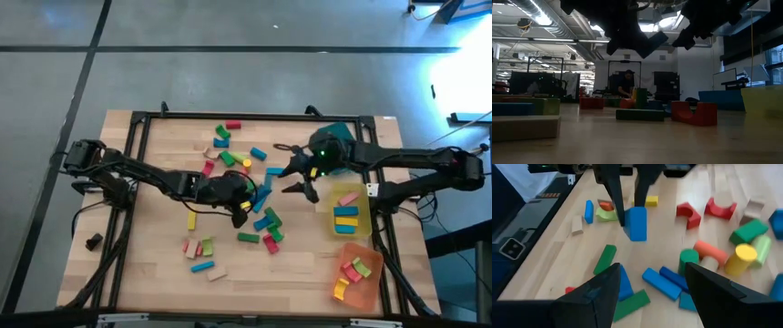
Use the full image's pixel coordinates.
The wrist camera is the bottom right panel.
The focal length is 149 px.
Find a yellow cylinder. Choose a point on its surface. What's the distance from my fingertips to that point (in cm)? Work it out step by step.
Where the fingertips would meet: pixel (651, 270), depth ≈ 10.9 cm
Yellow cylinder: pixel (740, 256), depth ≈ 23.2 cm
Ahead = object depth − fingertip depth = 23.2 − 10.9 = 12.3 cm
Right of the fingertips ≈ 15.3 cm
Down from the fingertips ≈ 0.0 cm
Total distance = √(ahead² + right² + down²) = √(12.3² + 15.3² + 0.0²) = 19.6 cm
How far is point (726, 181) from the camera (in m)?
0.428
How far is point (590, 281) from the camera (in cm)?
7.5
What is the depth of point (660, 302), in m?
0.270
